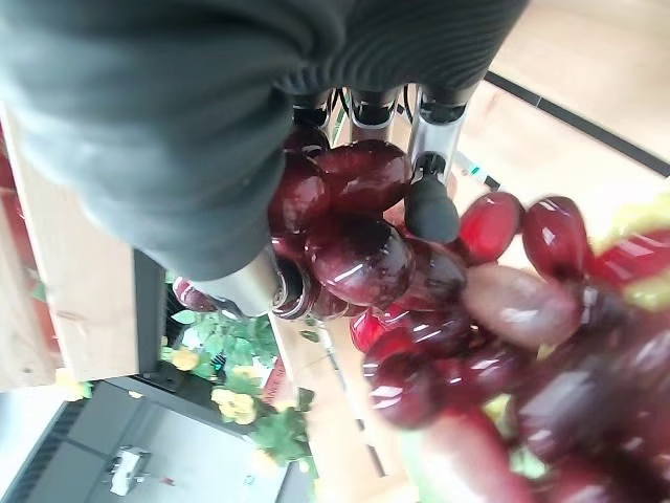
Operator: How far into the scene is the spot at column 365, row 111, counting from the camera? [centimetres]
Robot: It's about 13.1 centimetres away.
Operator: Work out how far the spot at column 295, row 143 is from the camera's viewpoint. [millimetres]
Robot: Close to 126 millimetres.
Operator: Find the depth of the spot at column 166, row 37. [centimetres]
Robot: Estimated at 4.0 centimetres.
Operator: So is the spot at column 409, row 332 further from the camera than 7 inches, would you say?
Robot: no
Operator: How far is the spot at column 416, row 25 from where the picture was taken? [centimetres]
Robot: Approximately 6.1 centimetres.
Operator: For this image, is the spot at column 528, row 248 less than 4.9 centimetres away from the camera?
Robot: no
